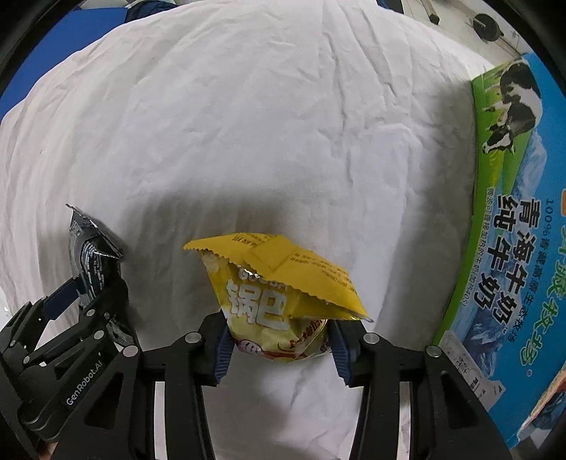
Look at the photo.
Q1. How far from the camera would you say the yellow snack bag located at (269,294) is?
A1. 77 mm

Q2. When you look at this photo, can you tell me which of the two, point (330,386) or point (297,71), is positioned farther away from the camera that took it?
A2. point (330,386)

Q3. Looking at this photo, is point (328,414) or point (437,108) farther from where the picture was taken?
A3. point (328,414)

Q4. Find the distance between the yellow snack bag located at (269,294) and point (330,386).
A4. 95 mm

